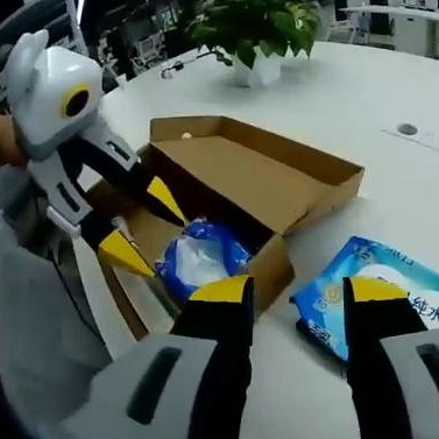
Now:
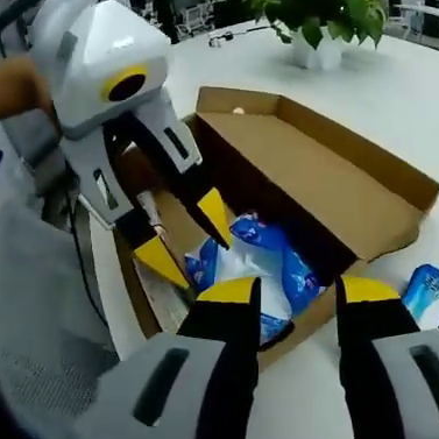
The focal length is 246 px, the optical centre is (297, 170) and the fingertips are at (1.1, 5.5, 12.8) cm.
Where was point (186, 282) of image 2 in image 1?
[152, 272]
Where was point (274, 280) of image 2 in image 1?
[221, 265]
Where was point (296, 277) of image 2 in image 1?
[239, 261]
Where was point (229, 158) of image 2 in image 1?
[179, 176]
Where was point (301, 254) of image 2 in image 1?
[242, 243]
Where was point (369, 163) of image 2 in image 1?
[296, 160]
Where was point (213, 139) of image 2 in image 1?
[165, 162]
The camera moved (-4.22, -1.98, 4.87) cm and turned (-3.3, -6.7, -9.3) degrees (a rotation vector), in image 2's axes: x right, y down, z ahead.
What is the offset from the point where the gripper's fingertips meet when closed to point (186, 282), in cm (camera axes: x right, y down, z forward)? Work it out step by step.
Same point in image 1: (152, 272)
Lens distortion: noticeable, but triangulation still works here
Without the rotation = (152, 272) rotated by (3.3, 6.7, 9.3) degrees = (179, 230)
Shift in y = 230 - 282 = -52 px
Pixels from centre = 230 - 170 = 60 px
Depth = (focal length * move down - pixels from centre * move ahead) / shift = (246 * (-1.98) - 60 * 4.87) / (-52) = (-487.08 - 292.2) / (-52) = -779.28 / (-52) = 15.0 cm
Right of the camera: about -7.9 cm
Down from the camera: about 8.0 cm
Offset = (right, down, depth) - fingertips = (-7.9, 8.0, 15.0) - (1.1, 5.5, 12.8) = (-9.0, 2.5, 2.2) cm
Between the fingers? no
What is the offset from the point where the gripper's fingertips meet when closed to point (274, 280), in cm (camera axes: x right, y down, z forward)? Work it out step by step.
Same point in image 1: (221, 265)
Lens distortion: noticeable, but triangulation still works here
Without the rotation = (221, 265) rotated by (3.3, 6.7, 9.3) degrees = (240, 236)
Shift in y = 236 - 280 = -44 px
Pixels from centre = 236 - 170 = 66 px
Depth = (focal length * move down - pixels from centre * move ahead) / shift = (246 * (-1.98) - 66 * 4.87) / (-44) = (-487.08 - 321.42) / (-44) = -808.5 / (-44) = 18.4 cm
Right of the camera: about -1.8 cm
Down from the camera: about 8.8 cm
Offset = (right, down, depth) - fingertips = (-1.8, 8.8, 18.4) - (1.1, 5.5, 12.8) = (-2.9, 3.3, 5.6) cm
Between the fingers? no
